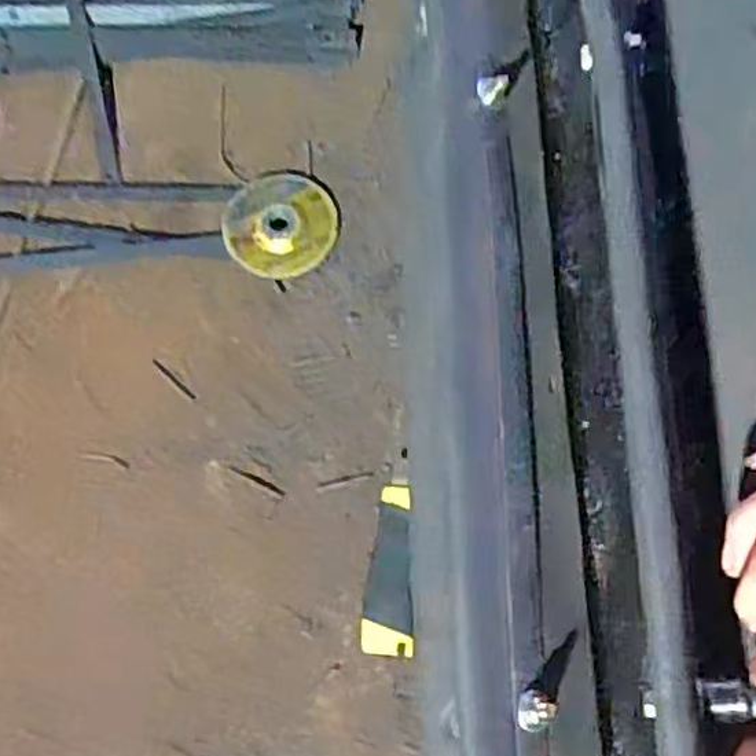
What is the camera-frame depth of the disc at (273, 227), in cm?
73.6
